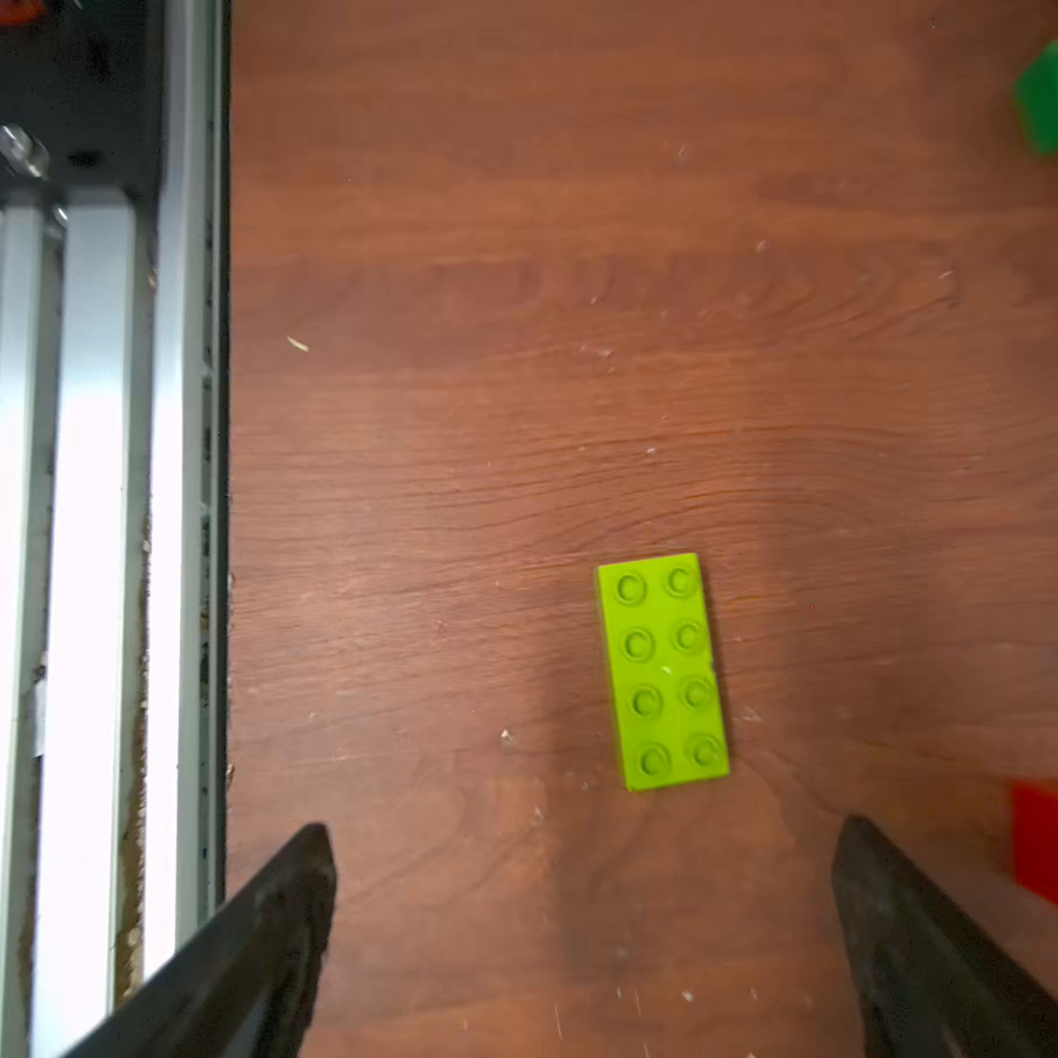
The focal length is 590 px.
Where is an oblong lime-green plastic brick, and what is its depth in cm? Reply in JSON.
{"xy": [664, 671], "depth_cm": 19.4}
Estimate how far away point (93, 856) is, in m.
0.175
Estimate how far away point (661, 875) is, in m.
0.192
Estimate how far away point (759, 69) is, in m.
0.233
